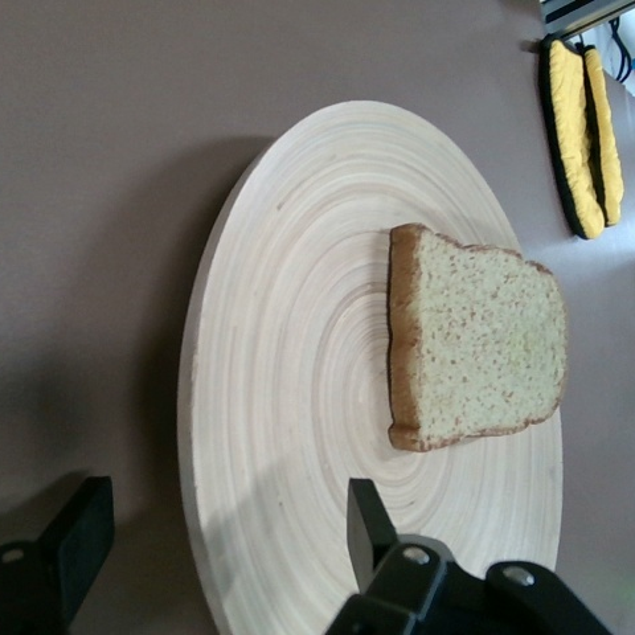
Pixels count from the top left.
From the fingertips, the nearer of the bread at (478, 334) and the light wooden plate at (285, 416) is the light wooden plate.
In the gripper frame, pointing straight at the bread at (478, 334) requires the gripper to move up.
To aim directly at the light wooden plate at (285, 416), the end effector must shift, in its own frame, up.
